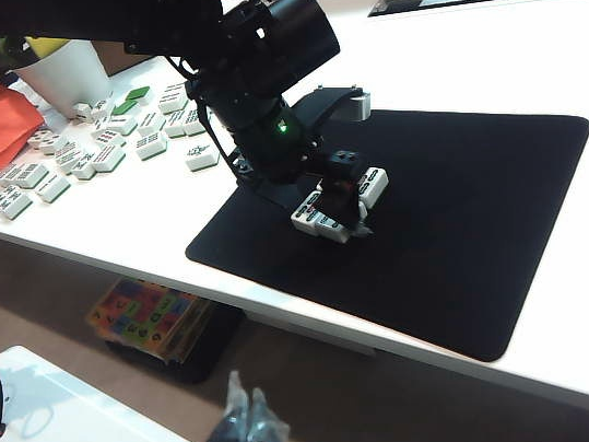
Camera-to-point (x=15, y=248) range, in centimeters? Roughly 229.6 centimeters.
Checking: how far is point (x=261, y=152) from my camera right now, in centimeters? Roughly 42.6 centimeters.
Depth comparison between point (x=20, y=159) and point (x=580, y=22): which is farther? Point (x=20, y=159).
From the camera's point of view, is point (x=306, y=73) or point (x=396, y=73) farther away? Point (x=396, y=73).
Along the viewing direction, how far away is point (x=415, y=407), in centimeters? Roughly 116.4 centimeters.
